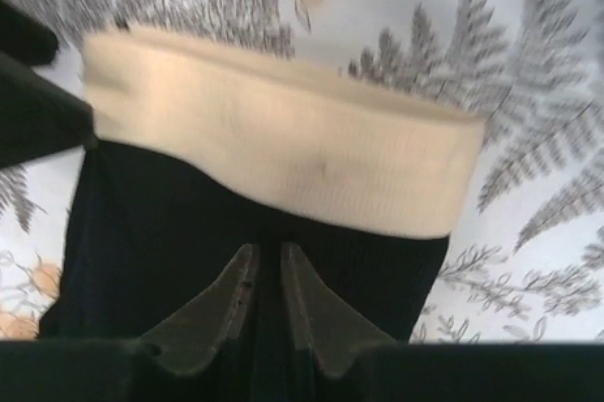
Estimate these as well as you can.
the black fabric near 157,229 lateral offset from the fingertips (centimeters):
4 to the left
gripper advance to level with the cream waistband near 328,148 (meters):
0.02
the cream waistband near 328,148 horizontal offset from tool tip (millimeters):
16 to the right
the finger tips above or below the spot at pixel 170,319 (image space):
above
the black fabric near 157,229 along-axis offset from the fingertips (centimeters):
3
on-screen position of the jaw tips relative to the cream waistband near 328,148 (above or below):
below
